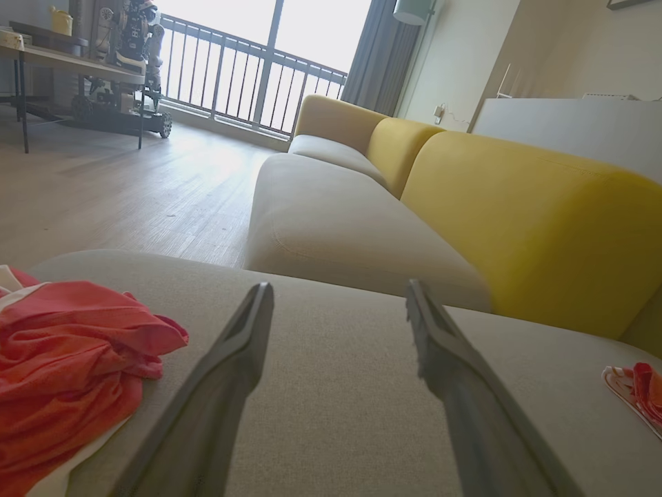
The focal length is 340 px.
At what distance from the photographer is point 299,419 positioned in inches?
10.55

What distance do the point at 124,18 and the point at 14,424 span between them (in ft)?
8.677

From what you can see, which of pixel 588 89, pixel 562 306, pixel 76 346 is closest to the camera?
pixel 76 346

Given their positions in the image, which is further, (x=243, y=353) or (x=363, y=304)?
(x=363, y=304)

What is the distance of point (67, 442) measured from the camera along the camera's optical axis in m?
0.189

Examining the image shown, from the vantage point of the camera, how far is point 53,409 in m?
0.180

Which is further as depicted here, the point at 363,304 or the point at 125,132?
the point at 125,132

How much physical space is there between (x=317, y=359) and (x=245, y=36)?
3.437 m

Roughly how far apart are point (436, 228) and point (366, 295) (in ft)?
2.593

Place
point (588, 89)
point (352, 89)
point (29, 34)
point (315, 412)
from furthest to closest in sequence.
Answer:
point (352, 89) > point (29, 34) > point (588, 89) > point (315, 412)

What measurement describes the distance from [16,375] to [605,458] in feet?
1.556

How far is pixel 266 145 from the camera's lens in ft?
10.414

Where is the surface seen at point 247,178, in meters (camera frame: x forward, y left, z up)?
(2.133, 0.526, 0.442)

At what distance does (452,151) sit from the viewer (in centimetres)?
125.1

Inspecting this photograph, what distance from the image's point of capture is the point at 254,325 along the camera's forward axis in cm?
8.8

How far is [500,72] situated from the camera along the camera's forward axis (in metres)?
1.634

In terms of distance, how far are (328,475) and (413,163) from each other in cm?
160.3

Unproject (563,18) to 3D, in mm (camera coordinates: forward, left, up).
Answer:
(1455, -1066, 1052)

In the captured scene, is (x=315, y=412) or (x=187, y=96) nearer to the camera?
(x=315, y=412)

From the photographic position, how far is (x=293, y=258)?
0.670m

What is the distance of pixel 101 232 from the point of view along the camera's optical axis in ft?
3.610

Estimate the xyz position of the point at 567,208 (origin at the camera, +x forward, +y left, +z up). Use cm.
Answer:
(69.9, -50.2, 8.5)

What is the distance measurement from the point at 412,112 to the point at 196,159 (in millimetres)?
1672
